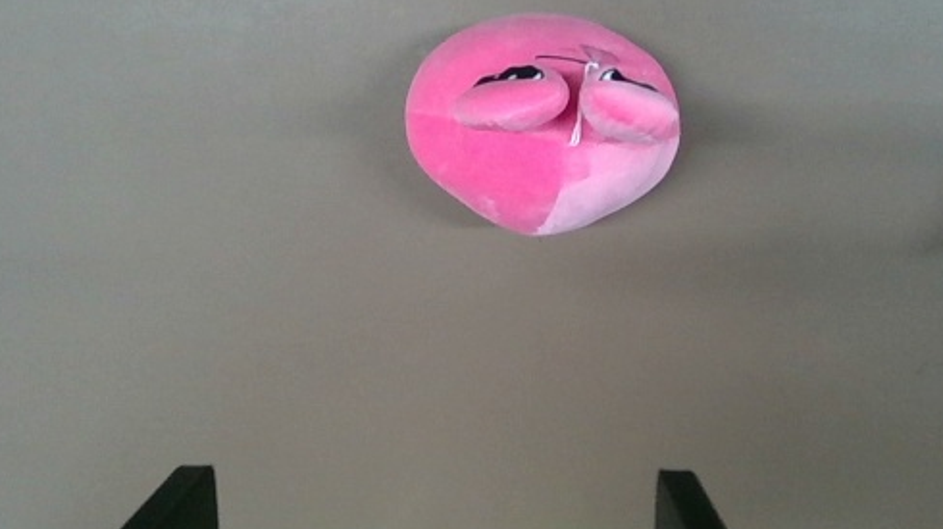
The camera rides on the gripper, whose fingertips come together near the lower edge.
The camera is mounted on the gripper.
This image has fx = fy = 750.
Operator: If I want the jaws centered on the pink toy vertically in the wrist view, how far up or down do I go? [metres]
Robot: up by 0.104
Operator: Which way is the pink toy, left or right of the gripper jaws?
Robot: right
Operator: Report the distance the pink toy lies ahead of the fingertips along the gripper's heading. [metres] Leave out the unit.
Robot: 0.233
